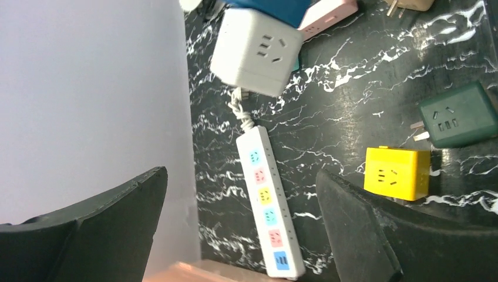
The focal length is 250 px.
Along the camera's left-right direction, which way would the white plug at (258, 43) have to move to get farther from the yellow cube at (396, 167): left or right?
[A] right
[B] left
B
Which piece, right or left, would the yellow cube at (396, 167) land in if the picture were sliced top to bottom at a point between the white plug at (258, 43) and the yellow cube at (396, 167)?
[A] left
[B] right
B
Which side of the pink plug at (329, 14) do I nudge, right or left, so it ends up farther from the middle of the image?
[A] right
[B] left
B
